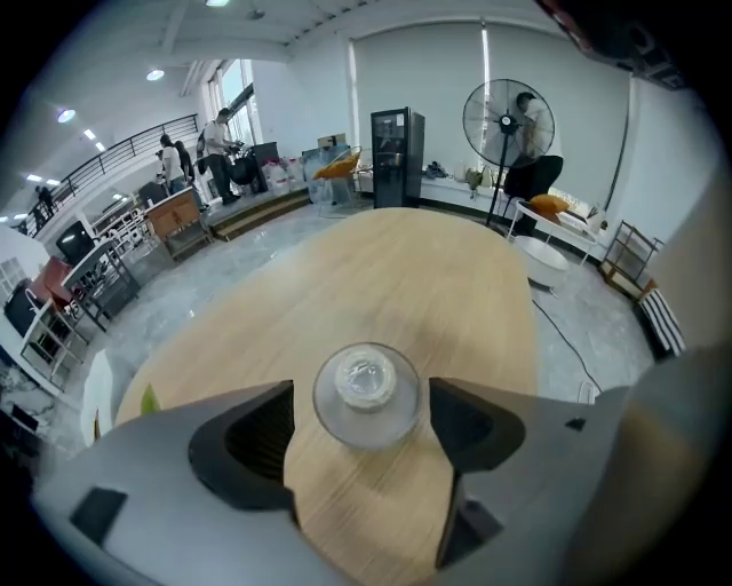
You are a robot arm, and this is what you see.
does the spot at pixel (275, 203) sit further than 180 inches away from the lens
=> no
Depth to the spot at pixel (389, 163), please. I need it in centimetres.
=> roughly 148.3 centimetres
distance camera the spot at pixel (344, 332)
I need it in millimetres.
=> roughly 223 millimetres
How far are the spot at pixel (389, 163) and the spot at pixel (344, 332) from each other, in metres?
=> roughly 1.876 metres
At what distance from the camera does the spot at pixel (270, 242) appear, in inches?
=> roughly 64.9 inches
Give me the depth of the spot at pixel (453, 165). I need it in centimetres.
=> roughly 182.4 centimetres
